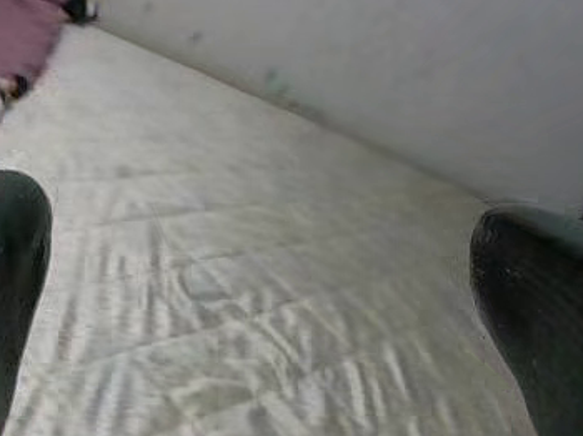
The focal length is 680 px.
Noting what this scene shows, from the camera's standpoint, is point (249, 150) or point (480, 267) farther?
point (249, 150)

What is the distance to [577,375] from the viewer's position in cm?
8.1

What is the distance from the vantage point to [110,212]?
0.822m

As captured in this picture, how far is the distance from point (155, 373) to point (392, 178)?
0.890m

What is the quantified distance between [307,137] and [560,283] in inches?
51.91

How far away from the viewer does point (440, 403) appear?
836mm

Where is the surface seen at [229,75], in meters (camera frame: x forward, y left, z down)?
(1.451, 0.137, -0.309)

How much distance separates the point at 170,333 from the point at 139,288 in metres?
0.068

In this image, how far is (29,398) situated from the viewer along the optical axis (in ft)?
1.788

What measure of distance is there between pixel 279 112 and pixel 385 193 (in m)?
0.291

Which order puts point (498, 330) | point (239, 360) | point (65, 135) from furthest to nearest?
point (65, 135) > point (239, 360) > point (498, 330)

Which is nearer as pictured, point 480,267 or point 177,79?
point 480,267

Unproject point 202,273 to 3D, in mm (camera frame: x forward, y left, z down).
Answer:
(812, 108, 67)

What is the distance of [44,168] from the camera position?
2.716 ft

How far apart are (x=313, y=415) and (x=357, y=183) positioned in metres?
0.668

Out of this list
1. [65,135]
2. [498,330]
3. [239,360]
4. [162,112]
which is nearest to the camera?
[498,330]

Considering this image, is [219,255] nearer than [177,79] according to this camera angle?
Yes

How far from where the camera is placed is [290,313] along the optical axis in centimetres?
83.5

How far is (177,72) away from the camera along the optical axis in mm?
1344

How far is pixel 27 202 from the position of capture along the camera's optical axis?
0.091 metres

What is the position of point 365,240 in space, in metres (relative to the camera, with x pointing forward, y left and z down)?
(1.115, -0.117, 0.036)

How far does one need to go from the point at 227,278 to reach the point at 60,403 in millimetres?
304

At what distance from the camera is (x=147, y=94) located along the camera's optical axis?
118.0 centimetres
